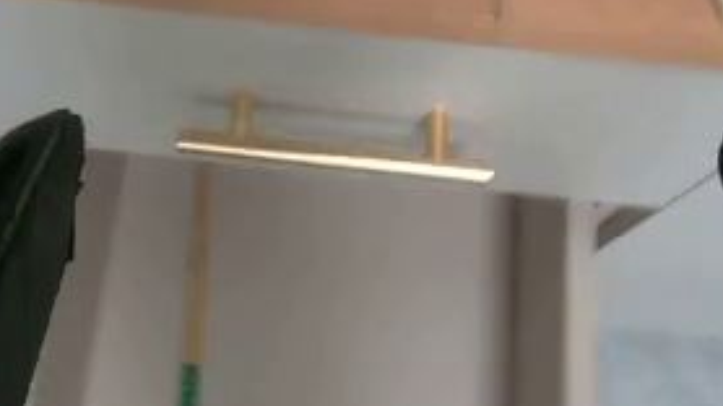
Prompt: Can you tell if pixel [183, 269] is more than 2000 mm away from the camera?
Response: No.

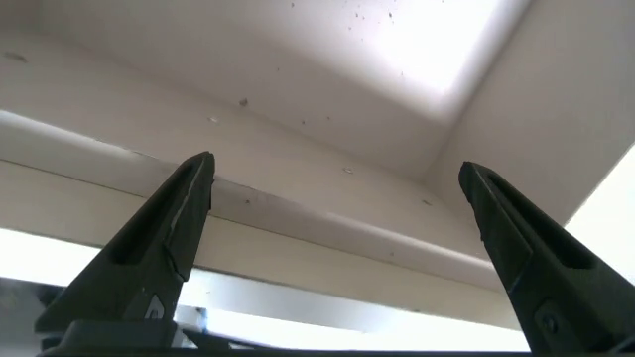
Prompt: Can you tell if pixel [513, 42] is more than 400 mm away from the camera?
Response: No.

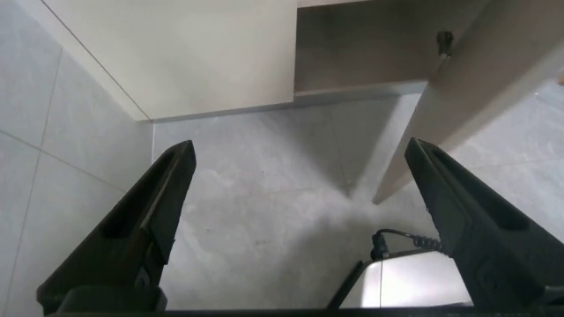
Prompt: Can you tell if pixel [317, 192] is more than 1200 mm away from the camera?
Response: No.

